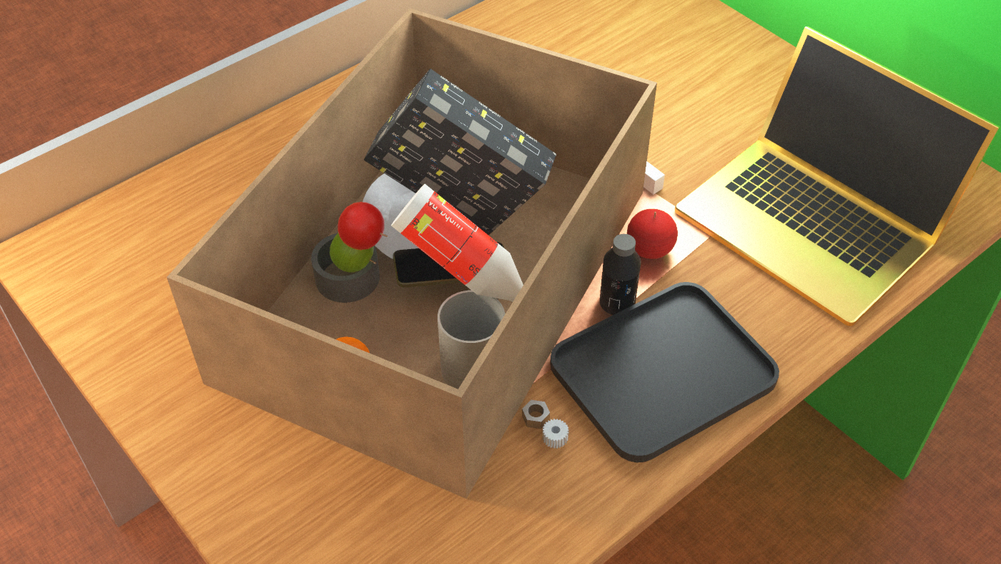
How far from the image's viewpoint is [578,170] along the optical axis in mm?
1780

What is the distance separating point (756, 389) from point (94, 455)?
50.54 inches

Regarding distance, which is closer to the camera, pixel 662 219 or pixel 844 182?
pixel 662 219

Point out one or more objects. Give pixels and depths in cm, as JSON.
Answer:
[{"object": "tray", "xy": [663, 371], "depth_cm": 153.6}, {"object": "nut", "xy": [535, 408], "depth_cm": 149.3}]

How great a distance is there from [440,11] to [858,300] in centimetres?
91.3

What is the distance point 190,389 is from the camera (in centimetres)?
152.4

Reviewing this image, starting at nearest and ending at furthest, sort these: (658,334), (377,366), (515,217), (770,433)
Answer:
(377,366), (658,334), (515,217), (770,433)

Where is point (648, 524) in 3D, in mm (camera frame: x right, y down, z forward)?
(184, 302, 1411)

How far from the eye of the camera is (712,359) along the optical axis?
1.55 m

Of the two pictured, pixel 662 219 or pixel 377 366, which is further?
pixel 662 219

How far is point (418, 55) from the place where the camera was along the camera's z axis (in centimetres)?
176.2

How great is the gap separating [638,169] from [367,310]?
0.45 m

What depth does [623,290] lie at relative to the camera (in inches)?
61.47

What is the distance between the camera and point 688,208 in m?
1.73

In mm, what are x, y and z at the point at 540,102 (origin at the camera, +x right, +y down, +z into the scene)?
(61, -272, 1714)

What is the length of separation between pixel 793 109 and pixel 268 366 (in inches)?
35.86

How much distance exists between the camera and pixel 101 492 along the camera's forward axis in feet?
7.27

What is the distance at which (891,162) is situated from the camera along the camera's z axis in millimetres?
1684
